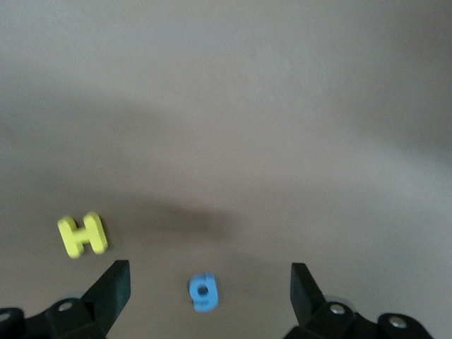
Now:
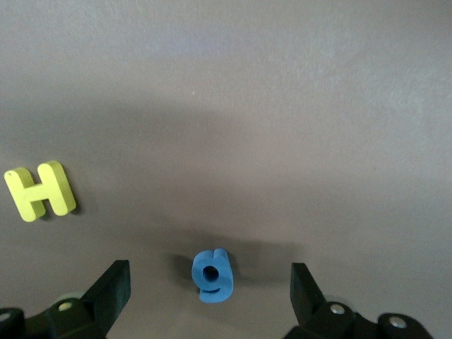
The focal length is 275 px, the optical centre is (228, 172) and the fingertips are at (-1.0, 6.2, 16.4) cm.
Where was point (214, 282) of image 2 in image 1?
[204, 297]
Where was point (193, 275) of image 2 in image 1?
[190, 292]
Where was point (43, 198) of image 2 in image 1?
[85, 241]
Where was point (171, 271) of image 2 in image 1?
[175, 289]
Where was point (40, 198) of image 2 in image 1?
[84, 240]
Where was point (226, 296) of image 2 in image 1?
[213, 306]
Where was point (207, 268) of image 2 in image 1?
[200, 287]
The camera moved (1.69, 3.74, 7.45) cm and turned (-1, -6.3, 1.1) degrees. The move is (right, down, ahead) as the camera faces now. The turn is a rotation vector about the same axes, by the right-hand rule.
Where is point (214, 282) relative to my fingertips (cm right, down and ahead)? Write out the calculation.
In image 1: (204, 297)
Lens distortion: small
Corrected for the turn = (204, 297) rotated by (1, 6.3, -1.1) degrees = (237, 291)
Parallax in x = 237 − 214 = 23 px
Pixels from centre = 237 − 228 = 9 px
Depth = (focal length × move right − pixels from centre × move ahead) ÷ parallax = (275 × 1.69 − 9 × 7.45) ÷ 23 = (464.75 − 67.05) ÷ 23 = 397.7 ÷ 23 = 17.3 cm
Right of the camera = (x − centre x) × depth ÷ focal length = (214 − 228) × 17.3 ÷ 275 = -0.9 cm
Down from the camera = (y − centre y) × depth ÷ focal length = (282 − 172) × 17.3 ÷ 275 = 6.9 cm
From the fingertips = (right, down, depth) − fingertips = (-0.9, 6.9, 17.3) − (-1.0, 6.2, 16.4) = (0.1, 0.7, 0.9) cm
Would closing now pinch that exact spot? maybe
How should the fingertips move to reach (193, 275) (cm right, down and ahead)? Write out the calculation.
In image 1: (190, 292)
Lens distortion: small
Corrected for the turn = (190, 292) rotated by (1, 6.3, -1.1) degrees = (223, 286)
Parallax in x = 223 − 193 = 30 px
Pixels from centre = 223 − 228 = -5 px
Depth = (focal length × move right − pixels from centre × move ahead) ÷ parallax = (275 × 1.69 − (-5) × 7.45) ÷ 30 = (464.75 − (-37.25)) ÷ 30 = 502 ÷ 30 = 16.7 cm
Right of the camera = (x − centre x) × depth ÷ focal length = (193 − 228) × 16.7 ÷ 275 = -2.1 cm
Down from the camera = (y − centre y) × depth ÷ focal length = (275 − 172) × 16.7 ÷ 275 = 6.3 cm
From the fingertips = (right, down, depth) − fingertips = (-2.1, 6.3, 16.7) − (-1.0, 6.2, 16.4) = (-1.1, 0.1, 0.3) cm
Would closing now pinch that exact spot? yes
